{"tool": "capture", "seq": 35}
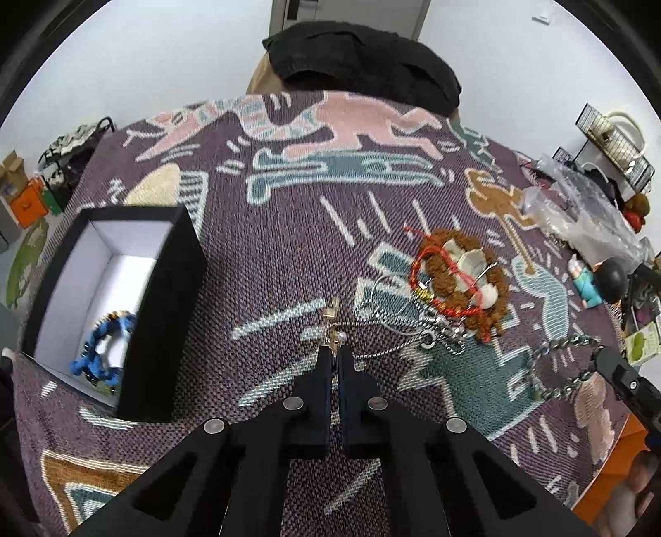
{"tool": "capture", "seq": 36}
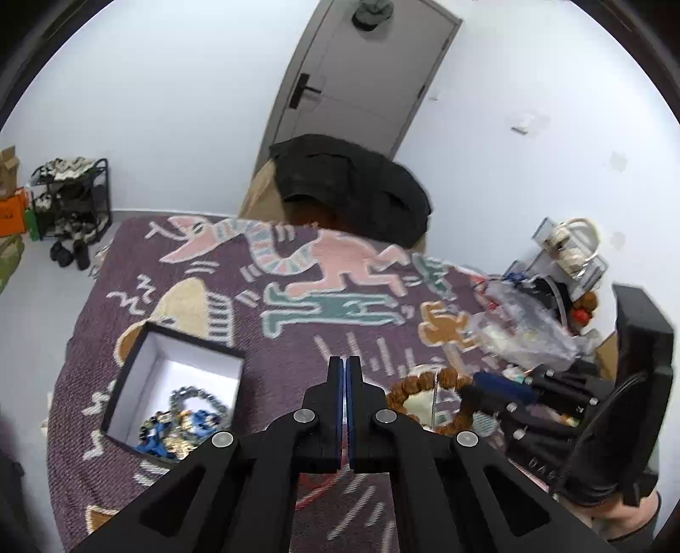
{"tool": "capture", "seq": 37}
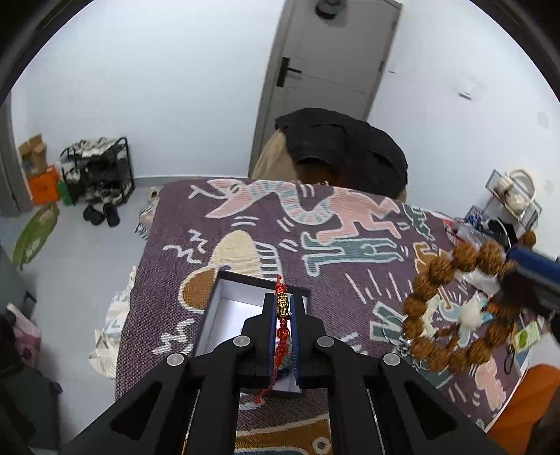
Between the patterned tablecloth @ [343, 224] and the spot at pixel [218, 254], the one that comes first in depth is the spot at pixel [218, 254].
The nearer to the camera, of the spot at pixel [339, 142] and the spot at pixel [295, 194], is the spot at pixel [295, 194].
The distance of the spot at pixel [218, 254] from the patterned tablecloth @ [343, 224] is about 260 mm.
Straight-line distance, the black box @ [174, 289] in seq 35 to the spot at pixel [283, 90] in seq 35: 495 mm.
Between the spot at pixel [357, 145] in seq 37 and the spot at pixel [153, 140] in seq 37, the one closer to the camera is the spot at pixel [357, 145] in seq 37.
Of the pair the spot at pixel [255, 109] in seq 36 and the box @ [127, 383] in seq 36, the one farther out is the spot at pixel [255, 109] in seq 36.
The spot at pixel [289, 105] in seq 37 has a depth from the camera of 1361 mm.
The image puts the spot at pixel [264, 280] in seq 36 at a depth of 377 mm.
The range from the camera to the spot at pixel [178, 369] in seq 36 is 227 mm.
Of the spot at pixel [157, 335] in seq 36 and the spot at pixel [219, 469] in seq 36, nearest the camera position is the spot at pixel [219, 469] in seq 36.
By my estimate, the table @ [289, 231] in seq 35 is 198 mm from the camera.
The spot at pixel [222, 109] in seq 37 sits 1289 mm from the camera.
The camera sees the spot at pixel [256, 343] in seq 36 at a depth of 295 mm.
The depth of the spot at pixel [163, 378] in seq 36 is 212 mm.
